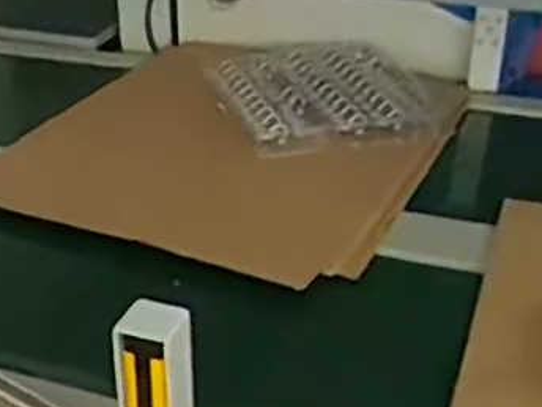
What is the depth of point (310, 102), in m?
1.125
